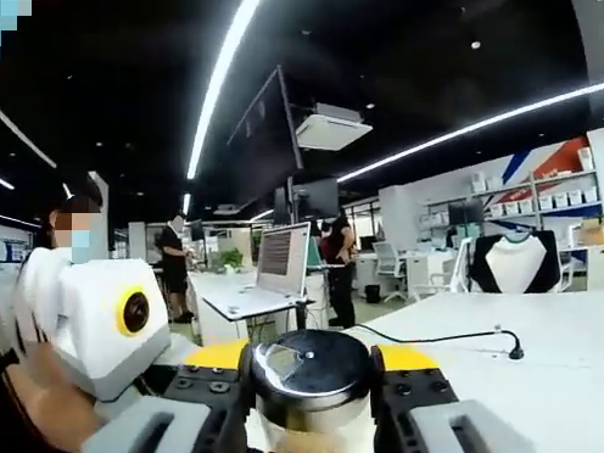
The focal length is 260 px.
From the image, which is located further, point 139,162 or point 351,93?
point 139,162

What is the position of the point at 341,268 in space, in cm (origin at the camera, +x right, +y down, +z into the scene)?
(38.6, 41.2, 247.3)

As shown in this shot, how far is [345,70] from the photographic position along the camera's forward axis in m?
2.524

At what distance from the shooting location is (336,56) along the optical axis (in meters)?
2.314

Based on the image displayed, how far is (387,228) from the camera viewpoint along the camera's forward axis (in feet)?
19.435

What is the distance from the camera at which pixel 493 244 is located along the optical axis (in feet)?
3.308

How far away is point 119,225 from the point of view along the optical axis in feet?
15.951

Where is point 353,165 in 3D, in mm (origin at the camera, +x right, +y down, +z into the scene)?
(1060, -1272, 5118)

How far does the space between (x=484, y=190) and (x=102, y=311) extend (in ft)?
18.505

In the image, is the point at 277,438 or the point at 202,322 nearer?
the point at 277,438

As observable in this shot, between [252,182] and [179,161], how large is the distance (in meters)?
4.226

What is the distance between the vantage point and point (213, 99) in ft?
7.662

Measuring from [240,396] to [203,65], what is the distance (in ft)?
9.646

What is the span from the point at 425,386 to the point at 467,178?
5.899m

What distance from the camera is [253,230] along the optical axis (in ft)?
19.499

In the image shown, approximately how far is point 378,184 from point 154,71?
539.8cm

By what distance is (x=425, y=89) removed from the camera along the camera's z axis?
2728mm

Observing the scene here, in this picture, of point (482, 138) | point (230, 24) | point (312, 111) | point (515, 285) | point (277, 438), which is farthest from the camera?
point (482, 138)

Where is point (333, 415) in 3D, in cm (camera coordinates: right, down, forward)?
(1.2, 7.5, 8.1)

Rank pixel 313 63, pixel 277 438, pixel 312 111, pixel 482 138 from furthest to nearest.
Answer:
pixel 482 138 > pixel 312 111 > pixel 313 63 > pixel 277 438

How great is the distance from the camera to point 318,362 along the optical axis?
101mm

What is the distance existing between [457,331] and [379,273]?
3.435 m

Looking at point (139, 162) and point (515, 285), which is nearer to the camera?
point (515, 285)
